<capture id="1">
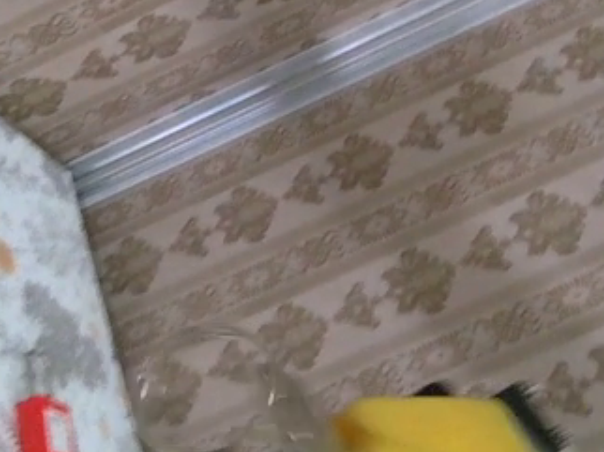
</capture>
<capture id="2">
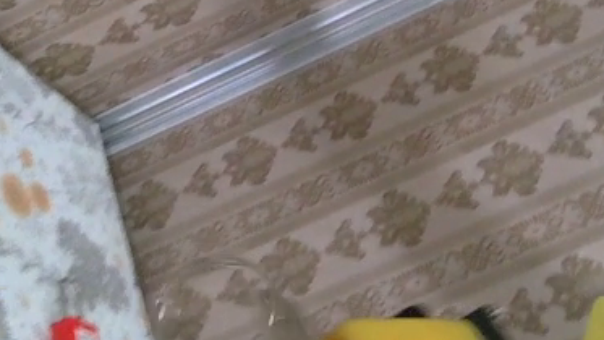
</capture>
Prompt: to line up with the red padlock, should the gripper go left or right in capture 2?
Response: left

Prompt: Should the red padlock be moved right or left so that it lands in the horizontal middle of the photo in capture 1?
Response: right

